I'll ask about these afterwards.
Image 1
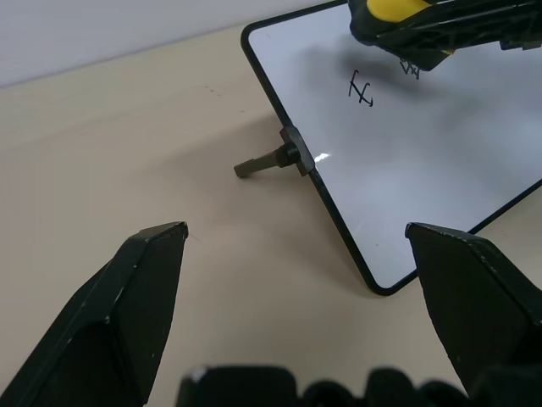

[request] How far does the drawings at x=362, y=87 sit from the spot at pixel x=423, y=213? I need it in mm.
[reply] About 97 mm, straight-line.
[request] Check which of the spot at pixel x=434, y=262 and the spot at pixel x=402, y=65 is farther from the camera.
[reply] The spot at pixel x=402, y=65 is the more distant one.
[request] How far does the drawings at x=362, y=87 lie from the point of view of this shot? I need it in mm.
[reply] I'd estimate 235 mm.
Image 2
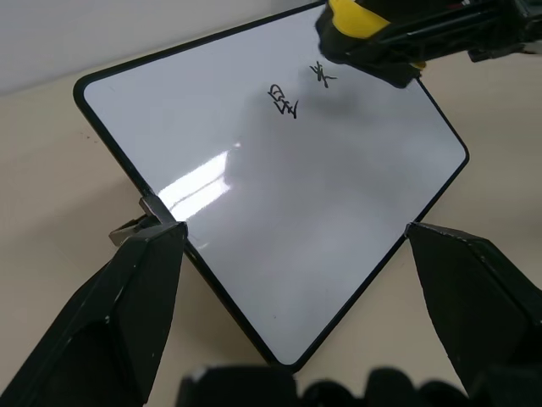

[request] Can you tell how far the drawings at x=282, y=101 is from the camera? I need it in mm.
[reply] Close to 236 mm.
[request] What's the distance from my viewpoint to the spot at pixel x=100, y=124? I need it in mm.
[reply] Its depth is about 176 mm.
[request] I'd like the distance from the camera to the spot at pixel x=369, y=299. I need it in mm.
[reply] 225 mm from the camera.
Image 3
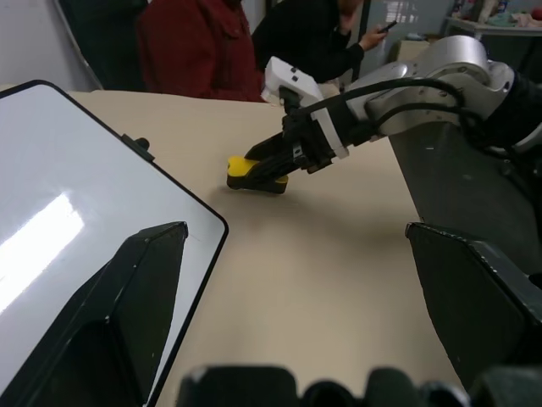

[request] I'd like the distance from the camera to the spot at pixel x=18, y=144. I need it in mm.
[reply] Estimated at 218 mm.
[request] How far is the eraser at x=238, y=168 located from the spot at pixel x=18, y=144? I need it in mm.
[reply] roughly 204 mm
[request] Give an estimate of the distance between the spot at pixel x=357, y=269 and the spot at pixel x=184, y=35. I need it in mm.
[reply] About 831 mm apart.
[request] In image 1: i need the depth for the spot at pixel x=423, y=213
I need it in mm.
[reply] Close to 229 mm.
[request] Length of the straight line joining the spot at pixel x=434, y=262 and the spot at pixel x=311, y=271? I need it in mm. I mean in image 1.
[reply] I get 157 mm.
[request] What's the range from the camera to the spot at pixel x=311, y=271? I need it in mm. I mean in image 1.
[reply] It's roughly 242 mm from the lens.
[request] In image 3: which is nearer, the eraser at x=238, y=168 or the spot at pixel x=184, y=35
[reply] That would be the eraser at x=238, y=168.
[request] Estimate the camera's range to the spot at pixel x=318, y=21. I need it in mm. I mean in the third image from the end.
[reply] Looks like 234 mm.
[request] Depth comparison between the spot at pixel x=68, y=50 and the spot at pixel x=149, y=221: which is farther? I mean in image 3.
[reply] It's the spot at pixel x=68, y=50.
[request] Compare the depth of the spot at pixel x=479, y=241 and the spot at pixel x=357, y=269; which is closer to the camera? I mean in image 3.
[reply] The spot at pixel x=479, y=241 is closer.
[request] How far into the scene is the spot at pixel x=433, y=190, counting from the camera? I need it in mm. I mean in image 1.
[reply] Somewhere near 235 mm.
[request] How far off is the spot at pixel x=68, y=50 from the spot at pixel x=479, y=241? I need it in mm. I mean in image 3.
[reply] Roughly 1114 mm.
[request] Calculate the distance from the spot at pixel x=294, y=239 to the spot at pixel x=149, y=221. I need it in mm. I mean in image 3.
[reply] It comes to 133 mm.
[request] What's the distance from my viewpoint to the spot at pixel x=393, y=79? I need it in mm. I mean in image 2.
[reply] 199 mm or so.
